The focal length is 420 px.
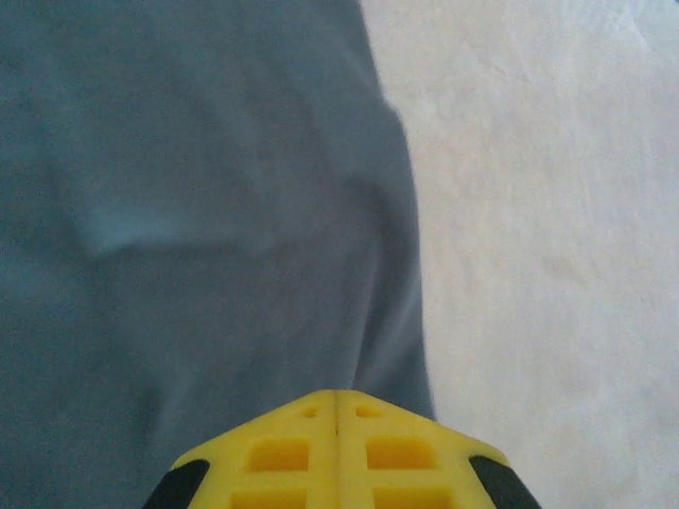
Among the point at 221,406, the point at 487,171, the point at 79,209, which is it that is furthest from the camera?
the point at 487,171

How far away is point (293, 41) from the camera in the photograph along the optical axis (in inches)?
6.47

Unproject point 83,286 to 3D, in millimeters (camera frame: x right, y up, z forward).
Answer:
(-84, -10, 138)

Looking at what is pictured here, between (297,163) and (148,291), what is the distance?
7.4cm

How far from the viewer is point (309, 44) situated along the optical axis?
16.7cm

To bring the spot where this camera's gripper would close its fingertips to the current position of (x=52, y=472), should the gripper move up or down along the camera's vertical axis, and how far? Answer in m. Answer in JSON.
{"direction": "down", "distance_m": 0.037}

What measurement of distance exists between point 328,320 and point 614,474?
0.736 feet

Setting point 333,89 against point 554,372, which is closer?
point 333,89

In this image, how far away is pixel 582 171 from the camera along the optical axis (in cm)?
23.5

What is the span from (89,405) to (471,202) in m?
0.18

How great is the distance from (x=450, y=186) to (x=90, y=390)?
169 millimetres

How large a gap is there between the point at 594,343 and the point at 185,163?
24.4 cm

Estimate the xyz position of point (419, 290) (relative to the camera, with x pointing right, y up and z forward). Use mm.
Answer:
(40, -16, 193)

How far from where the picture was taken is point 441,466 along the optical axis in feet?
0.20

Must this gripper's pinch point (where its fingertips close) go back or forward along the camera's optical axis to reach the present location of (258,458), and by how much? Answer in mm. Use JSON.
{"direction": "back", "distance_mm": 22}

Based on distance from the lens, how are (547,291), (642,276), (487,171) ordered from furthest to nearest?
(642,276) → (547,291) → (487,171)

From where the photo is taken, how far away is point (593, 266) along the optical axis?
0.24 m

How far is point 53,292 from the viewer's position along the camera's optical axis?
0.443ft

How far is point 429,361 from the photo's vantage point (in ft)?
0.65

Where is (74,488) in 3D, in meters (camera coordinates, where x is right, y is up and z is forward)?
(-0.087, -0.079, 0.139)

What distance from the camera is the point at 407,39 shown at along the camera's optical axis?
186mm

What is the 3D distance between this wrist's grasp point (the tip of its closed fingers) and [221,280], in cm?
8.1

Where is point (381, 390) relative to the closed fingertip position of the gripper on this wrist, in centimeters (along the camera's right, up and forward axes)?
(2.1, -2.5, 9.4)

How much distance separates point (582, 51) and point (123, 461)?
29.7 centimetres

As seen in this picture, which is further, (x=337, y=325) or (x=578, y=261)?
(x=578, y=261)

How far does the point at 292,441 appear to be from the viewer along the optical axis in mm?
70

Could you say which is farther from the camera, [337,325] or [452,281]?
[452,281]
